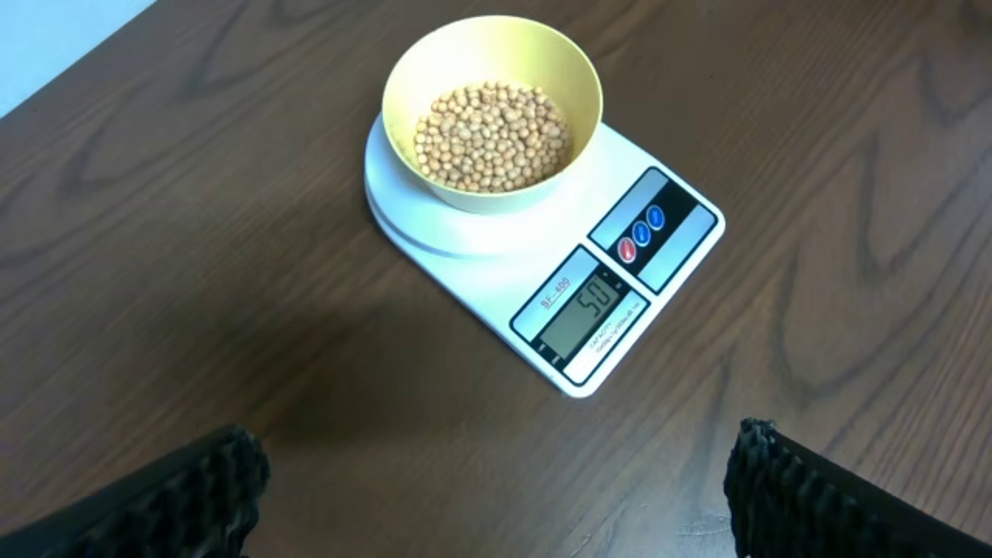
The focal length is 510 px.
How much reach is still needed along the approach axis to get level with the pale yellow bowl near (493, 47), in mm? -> 262 millimeters.
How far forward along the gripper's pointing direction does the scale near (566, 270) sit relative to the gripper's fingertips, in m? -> 0.201 meters.
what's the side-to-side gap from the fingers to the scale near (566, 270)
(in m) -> 0.040 meters to the right.
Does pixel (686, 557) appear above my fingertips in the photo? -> No.
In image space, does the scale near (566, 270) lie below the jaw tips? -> No.
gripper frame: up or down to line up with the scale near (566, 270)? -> Down.
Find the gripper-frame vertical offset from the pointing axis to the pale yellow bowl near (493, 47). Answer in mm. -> 64 millimeters up.
